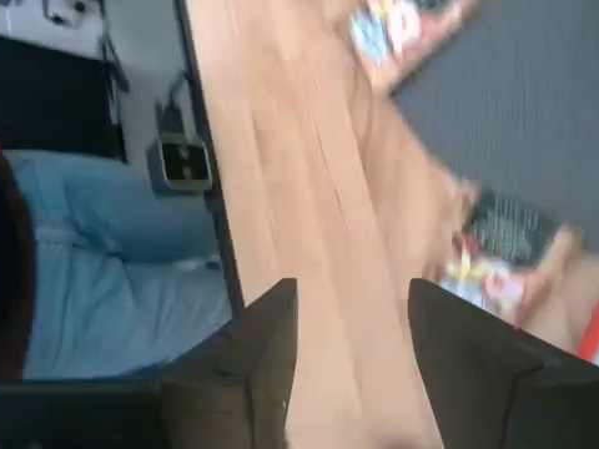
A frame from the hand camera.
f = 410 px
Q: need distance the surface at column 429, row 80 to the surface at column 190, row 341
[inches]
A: 24 inches
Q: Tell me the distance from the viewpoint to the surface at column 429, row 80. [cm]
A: 23 centimetres
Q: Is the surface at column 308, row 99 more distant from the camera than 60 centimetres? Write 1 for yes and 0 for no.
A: 0
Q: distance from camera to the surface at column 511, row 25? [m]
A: 0.20 metres
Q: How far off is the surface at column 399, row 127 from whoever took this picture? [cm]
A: 25 centimetres
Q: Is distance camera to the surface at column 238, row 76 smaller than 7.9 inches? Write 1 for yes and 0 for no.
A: 0
